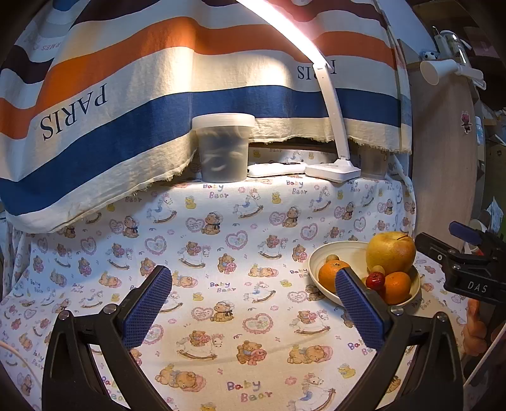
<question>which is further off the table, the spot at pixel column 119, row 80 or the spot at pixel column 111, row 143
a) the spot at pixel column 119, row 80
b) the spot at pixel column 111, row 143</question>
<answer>a</answer>
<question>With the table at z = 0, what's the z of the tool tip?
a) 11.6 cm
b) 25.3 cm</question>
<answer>a</answer>
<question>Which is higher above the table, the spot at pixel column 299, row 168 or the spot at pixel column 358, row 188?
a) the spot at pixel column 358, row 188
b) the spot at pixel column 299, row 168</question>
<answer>b</answer>
